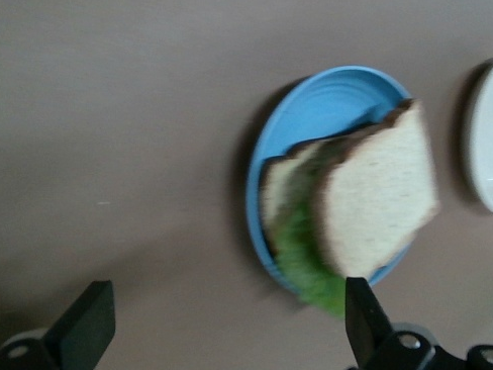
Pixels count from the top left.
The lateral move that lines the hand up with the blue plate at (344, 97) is 9 centimeters to the right.
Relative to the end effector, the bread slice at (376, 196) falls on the right.
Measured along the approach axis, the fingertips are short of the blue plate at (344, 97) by 20 centimeters.
